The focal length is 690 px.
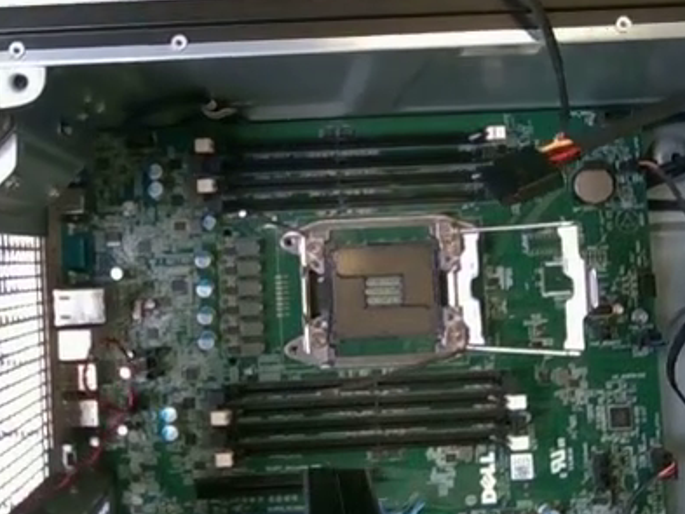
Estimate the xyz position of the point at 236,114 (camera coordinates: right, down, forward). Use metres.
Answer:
(-0.055, -0.073, 0.347)

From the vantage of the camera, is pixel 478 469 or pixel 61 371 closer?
pixel 61 371

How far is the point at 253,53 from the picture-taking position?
0.206m

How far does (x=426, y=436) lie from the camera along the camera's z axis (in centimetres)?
36.3

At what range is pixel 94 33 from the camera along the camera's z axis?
7.98 inches

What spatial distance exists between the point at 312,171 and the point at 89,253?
123 millimetres

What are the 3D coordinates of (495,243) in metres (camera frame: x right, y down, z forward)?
(0.080, -0.008, 0.369)

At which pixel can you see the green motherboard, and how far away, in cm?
(548, 277), 37.1 cm

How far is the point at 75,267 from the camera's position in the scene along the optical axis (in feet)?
1.117

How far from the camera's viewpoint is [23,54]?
0.661 ft

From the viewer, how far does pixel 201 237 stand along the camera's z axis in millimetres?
355

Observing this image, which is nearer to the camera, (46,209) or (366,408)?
(46,209)

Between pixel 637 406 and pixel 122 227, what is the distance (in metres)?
0.285

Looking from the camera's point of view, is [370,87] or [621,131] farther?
[370,87]

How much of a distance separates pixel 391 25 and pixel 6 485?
0.225m

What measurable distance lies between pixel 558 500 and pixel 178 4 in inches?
12.15

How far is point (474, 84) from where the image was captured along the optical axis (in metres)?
0.310

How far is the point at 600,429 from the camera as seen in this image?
0.372m
